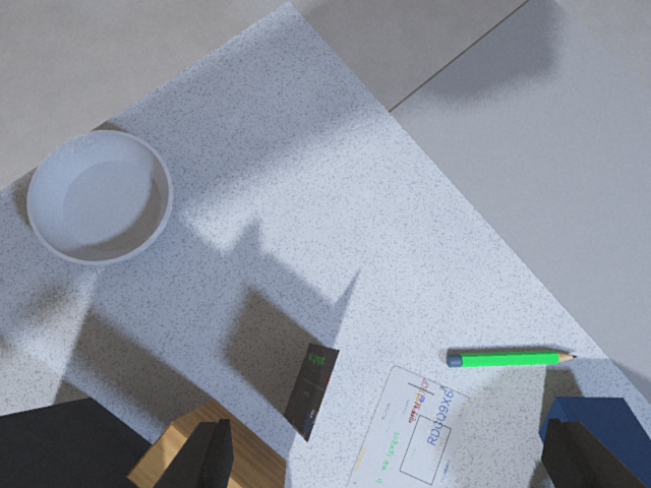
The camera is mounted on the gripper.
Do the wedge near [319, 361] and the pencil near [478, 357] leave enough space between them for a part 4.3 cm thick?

Yes.

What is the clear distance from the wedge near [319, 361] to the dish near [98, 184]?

11.5 cm.

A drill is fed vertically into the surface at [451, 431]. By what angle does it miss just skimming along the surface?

90°.

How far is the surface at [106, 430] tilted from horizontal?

90°.

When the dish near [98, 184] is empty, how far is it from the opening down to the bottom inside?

2.0 cm.

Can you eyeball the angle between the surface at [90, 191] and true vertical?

90°.

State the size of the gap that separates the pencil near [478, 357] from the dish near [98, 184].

19.5 cm.

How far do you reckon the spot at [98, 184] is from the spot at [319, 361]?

18.7 cm.

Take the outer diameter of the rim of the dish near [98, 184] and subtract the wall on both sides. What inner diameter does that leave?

8.2 cm.

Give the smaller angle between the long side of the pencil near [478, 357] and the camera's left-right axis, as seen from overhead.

2°.

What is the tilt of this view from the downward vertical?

13°.

